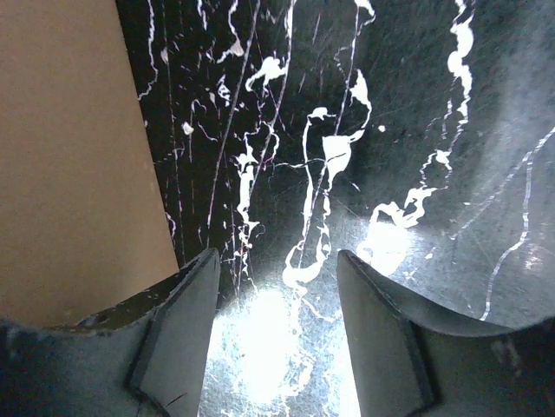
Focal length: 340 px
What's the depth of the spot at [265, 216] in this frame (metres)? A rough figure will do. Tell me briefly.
Relative to the camera, the spot at [265, 216] sits at a depth of 0.19 m.
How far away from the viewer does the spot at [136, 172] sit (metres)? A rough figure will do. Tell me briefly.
The distance between the lens and the spot at [136, 172] is 0.18 m.
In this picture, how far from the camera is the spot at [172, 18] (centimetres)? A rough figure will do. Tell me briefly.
In camera coordinates, the spot at [172, 18] has a depth of 16 cm.
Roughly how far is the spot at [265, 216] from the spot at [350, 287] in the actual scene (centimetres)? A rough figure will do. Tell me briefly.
Measured in 3D, the distance from the spot at [265, 216] to the spot at [350, 287] is 8 cm.
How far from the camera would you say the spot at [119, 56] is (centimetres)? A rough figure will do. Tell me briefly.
The camera is separated from the spot at [119, 56] by 17 cm.
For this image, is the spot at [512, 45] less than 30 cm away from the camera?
Yes
